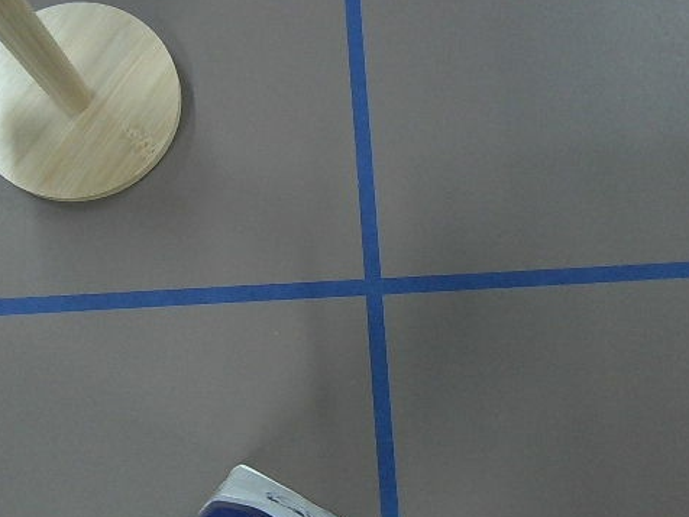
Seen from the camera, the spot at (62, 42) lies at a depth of sixteen inches.
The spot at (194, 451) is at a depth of fifteen inches.
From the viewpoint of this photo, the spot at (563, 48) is seventeen inches away.
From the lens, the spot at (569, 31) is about seventeen inches away.
